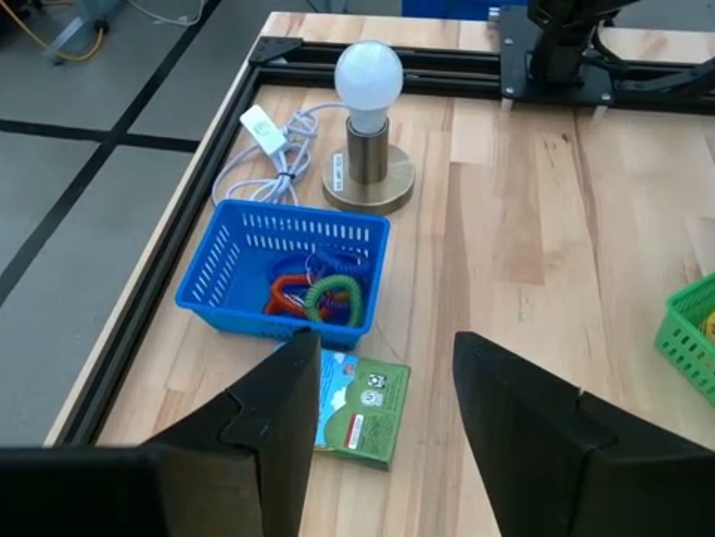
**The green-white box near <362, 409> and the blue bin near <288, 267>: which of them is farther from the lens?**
I think the blue bin.

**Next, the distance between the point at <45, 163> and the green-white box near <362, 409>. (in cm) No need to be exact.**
Best guess: 192 cm.

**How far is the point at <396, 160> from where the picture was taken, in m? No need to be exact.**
That's 0.51 m.

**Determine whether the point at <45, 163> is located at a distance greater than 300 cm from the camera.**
no

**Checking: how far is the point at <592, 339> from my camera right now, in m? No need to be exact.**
I'd estimate 0.40 m.

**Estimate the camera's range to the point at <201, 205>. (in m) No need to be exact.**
It's 0.50 m away.

